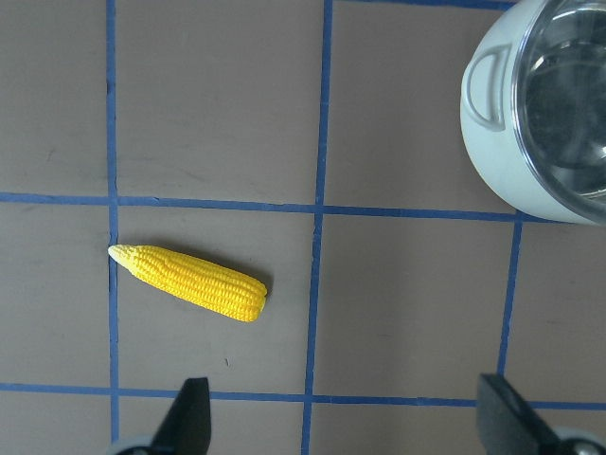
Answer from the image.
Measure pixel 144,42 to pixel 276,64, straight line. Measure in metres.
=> 0.148 m
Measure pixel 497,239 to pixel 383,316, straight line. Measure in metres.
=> 0.166 m
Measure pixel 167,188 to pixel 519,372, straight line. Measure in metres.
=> 0.488 m
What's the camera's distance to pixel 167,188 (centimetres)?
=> 51.1 cm
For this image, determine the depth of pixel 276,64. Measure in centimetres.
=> 49.4 cm
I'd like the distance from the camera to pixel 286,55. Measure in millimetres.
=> 493 mm
